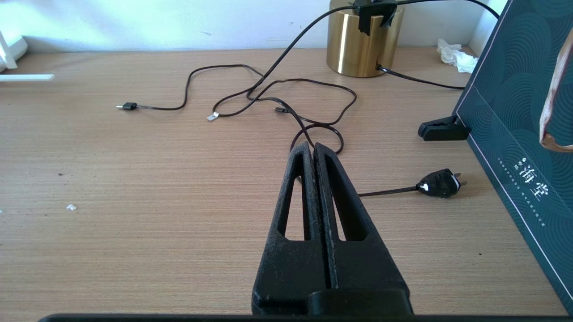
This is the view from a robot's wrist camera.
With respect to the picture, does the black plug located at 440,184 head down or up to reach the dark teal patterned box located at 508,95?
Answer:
up
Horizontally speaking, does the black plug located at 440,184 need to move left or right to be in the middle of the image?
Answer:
left
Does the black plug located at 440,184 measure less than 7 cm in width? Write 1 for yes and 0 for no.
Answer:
1
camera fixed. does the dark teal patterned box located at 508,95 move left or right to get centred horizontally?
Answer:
left
